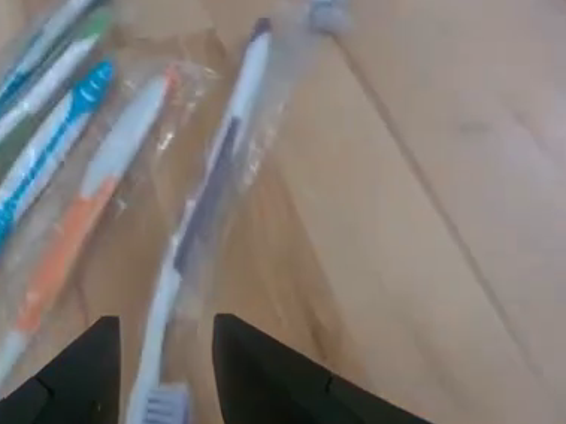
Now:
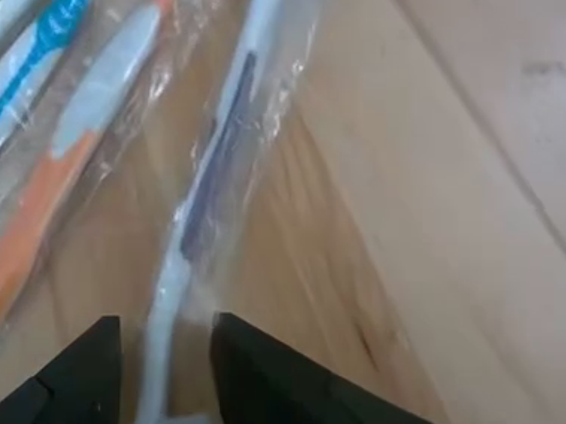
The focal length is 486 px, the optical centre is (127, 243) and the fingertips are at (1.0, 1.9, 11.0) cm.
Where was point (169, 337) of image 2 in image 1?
[162, 331]
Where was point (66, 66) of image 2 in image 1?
[94, 125]
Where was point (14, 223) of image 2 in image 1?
[53, 247]
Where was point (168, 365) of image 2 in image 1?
[160, 354]
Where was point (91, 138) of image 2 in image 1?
[112, 182]
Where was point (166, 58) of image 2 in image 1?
[170, 121]
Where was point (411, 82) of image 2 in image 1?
[364, 141]
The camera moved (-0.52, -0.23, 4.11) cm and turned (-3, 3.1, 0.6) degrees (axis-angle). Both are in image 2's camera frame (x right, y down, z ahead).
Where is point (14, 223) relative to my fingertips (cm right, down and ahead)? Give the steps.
In image 1: (53, 247)
Lens distortion: small, but there's too little parallax to triangulate reliably
Estimated depth ≈ 12.2 cm
Right of the camera = (x - centre x) · depth / focal length = (14 - 127) · 12.2 / 486 = -2.8 cm
Down from the camera = (y - centre y) · depth / focal length = (223 - 243) · 12.2 / 486 = -0.5 cm
Offset = (right, down, depth) - fingertips = (-2.8, -0.5, 12.2) - (1.0, 1.9, 11.0) = (-3.8, -2.4, 1.2) cm
If I closed now, would that point be between the fingertips? no
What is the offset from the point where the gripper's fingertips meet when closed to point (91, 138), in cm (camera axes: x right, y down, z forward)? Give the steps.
In image 1: (112, 182)
Lens distortion: small
Without the rotation = (112, 182) rotated by (3, -3.1, -0.6) degrees = (85, 156)
Shift in y = 156 - 138 = 18 px
Pixels from centre = 156 - 243 = -87 px
Depth = (focal length · move down - pixels from centre · move ahead) / shift = (486 · (-0.23) - (-87) · 4.11) / 18 = (-111.78 - (-357.57)) / 18 = 245.79 / 18 = 13.7 cm
Right of the camera = (x - centre x) · depth / focal length = (91 - 127) · 13.7 / 486 = -1.0 cm
Down from the camera = (y - centre y) · depth / focal length = (138 - 243) · 13.7 / 486 = -3.0 cm
Offset = (right, down, depth) - fingertips = (-1.0, -3.0, 13.7) - (1.0, 1.9, 11.0) = (-2.0, -4.9, 2.7) cm
If I closed now, would that point be between the fingertips? no
